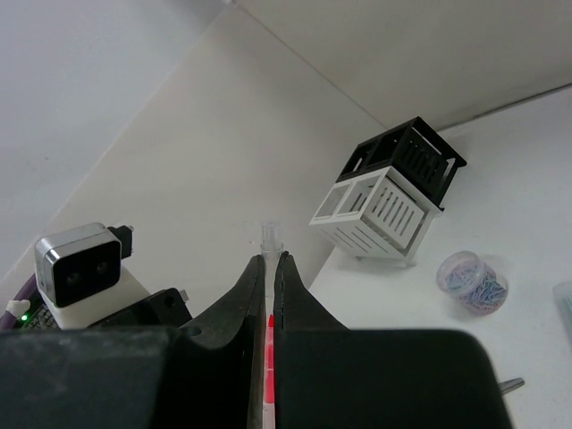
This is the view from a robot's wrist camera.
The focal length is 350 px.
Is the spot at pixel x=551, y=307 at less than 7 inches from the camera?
No

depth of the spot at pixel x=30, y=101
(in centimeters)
72.4 centimeters

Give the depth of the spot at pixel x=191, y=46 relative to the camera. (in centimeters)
82.7 centimeters

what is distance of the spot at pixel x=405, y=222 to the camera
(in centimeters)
57.9 centimeters

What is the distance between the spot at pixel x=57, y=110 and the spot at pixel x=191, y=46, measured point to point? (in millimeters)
328 millimeters

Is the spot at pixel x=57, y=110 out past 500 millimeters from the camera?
Yes

